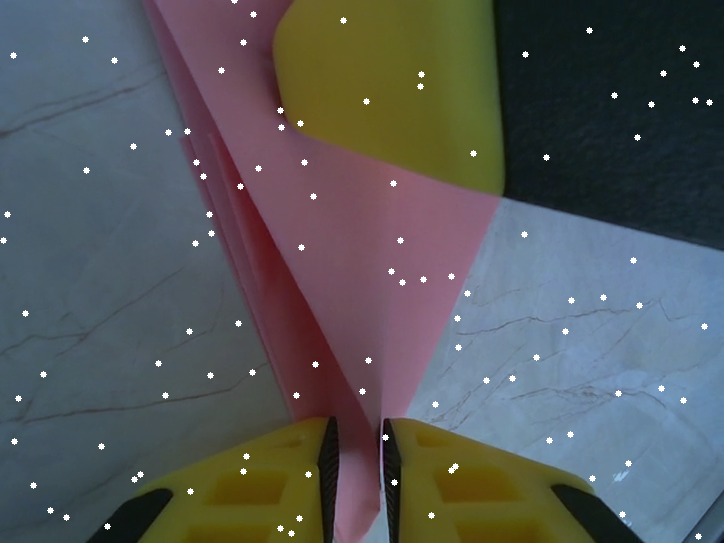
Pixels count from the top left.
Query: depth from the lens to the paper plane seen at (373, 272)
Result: 9.2 cm.
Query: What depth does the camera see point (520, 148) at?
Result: 4.4 cm.
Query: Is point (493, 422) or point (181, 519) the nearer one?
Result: Point (181, 519).
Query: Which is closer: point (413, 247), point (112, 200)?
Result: Point (112, 200).
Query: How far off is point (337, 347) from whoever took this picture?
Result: 9.1 cm.
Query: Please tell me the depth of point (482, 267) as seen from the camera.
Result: 11.0 cm.
